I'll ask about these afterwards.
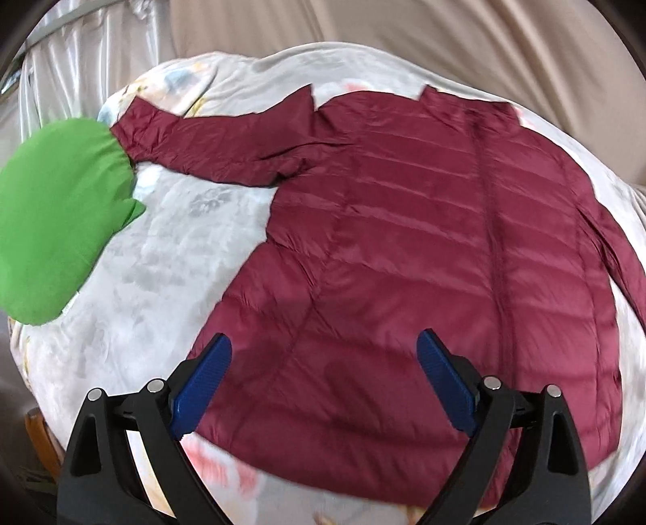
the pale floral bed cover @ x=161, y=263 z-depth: 25 centimeters
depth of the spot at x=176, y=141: 36 centimeters
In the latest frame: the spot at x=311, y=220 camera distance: 25 centimeters
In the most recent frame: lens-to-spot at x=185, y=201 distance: 31 centimeters
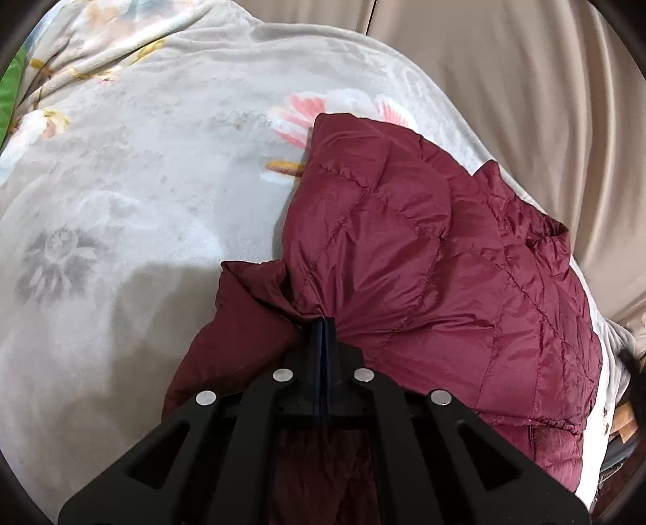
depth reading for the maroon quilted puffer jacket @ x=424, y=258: 15 centimeters
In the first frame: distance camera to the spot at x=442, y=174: 29 centimeters
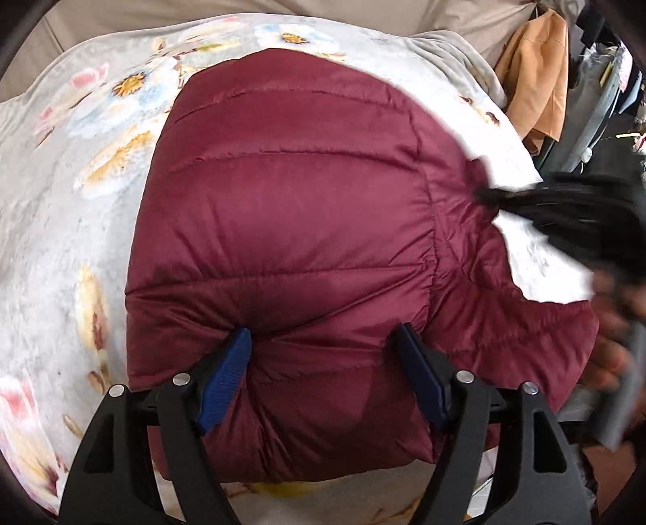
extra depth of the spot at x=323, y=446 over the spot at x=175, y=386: 3 centimeters
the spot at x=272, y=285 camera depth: 11 centimeters
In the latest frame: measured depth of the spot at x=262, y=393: 11 centimeters
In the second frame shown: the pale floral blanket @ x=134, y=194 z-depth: 11 centimeters
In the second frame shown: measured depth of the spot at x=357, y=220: 14 centimeters
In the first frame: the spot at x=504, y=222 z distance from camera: 25 centimeters
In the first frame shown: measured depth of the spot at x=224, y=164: 34 centimeters
